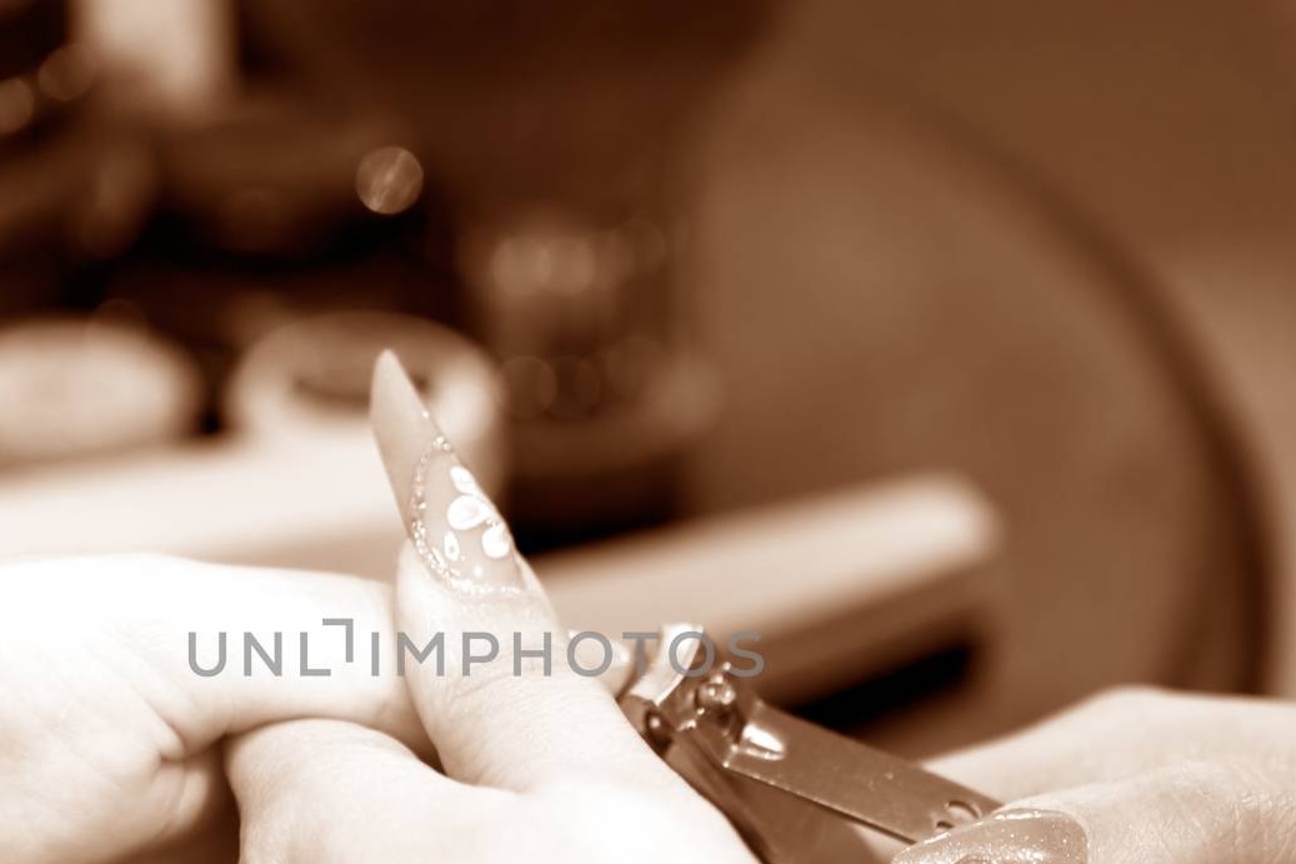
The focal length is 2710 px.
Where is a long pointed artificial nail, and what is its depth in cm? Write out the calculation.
Position in the image: (440, 492)
Edge pixels: (374, 364), (494, 592)
Size in the image = √((494 - 374)² + (592 - 364)²) = 258 px
Real size ≈ 3.0 cm
Depth = focal length × real size / size in the image = 2710 × 3.0 / 258 = 31.5 cm
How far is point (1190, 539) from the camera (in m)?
0.498
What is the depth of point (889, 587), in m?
0.468
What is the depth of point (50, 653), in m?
0.307
